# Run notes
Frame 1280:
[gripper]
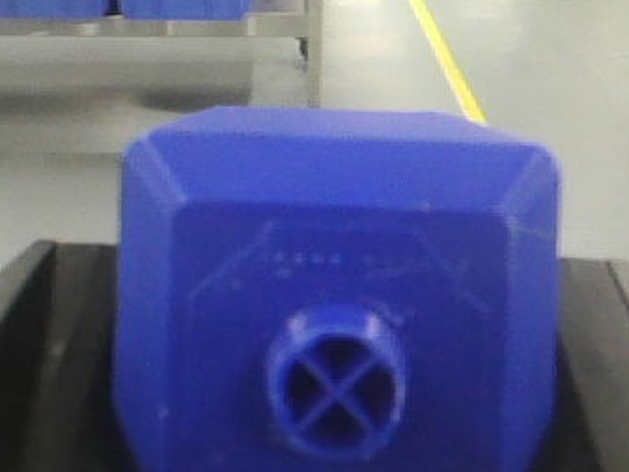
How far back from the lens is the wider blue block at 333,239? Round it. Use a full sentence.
The distance from the camera to the wider blue block at 333,239 is 9 cm.

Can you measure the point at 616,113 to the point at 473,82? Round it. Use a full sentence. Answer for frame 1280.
The direct distance between the point at 616,113 and the point at 473,82 works out to 47 cm.

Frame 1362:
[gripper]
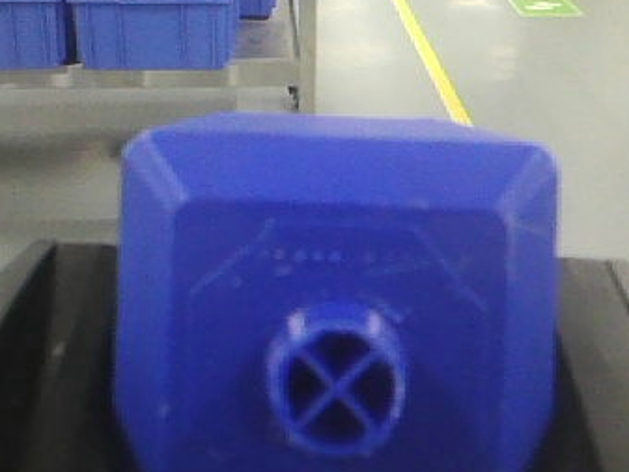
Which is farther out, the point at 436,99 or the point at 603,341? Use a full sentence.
Of the pair the point at 436,99 and the point at 603,341, the one farther out is the point at 436,99.

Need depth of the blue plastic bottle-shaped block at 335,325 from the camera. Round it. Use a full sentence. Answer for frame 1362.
The blue plastic bottle-shaped block at 335,325 has a depth from the camera of 9 cm.

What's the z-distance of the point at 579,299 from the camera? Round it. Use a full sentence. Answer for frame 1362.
The estimated depth of the point at 579,299 from the camera is 10 cm.

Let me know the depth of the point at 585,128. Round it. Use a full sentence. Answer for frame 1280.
Looking through the camera, the point at 585,128 is about 273 cm away.

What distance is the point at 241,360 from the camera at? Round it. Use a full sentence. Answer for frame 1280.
The distance from the camera to the point at 241,360 comes out to 9 cm.

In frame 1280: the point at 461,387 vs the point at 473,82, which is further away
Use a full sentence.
In terms of distance to the camera, between the point at 461,387 and the point at 473,82 the larger belongs to the point at 473,82.

